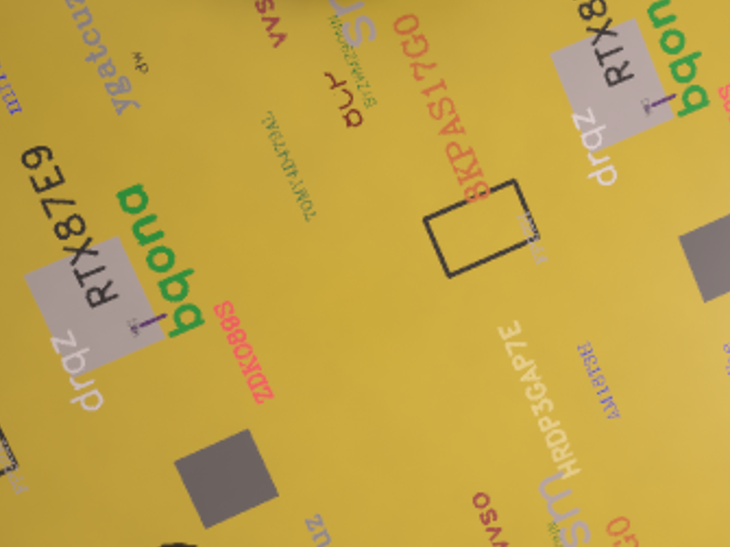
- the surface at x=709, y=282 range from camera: 40.6 cm
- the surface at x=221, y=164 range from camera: 40.2 cm
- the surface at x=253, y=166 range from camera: 40.2 cm
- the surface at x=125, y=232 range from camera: 40.3 cm
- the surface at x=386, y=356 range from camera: 40.7 cm
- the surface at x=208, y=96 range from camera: 40.0 cm
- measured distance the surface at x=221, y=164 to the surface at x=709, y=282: 27.2 cm
